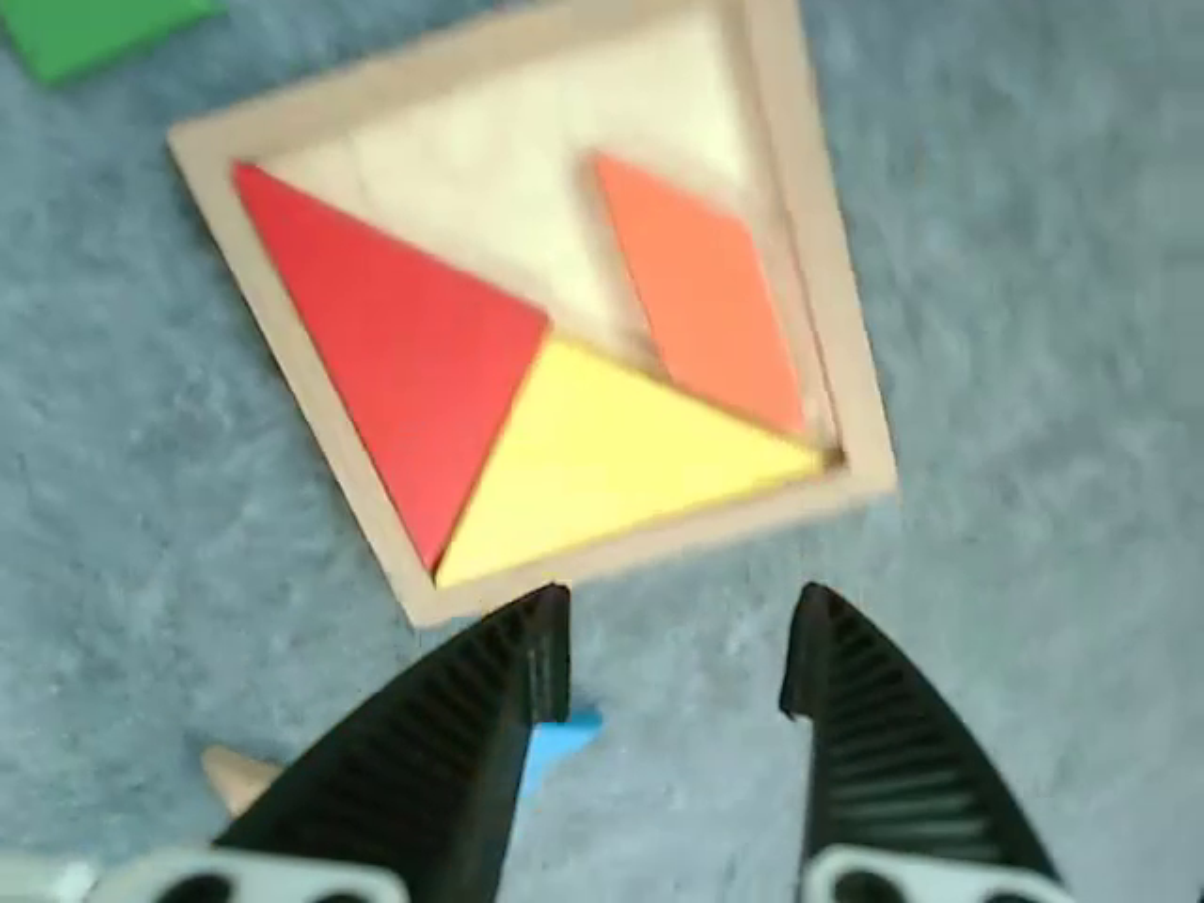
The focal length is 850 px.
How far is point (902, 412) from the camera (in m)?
0.196
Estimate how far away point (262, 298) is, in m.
0.177
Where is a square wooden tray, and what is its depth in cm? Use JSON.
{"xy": [804, 245], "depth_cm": 17.4}
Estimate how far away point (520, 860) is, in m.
0.249
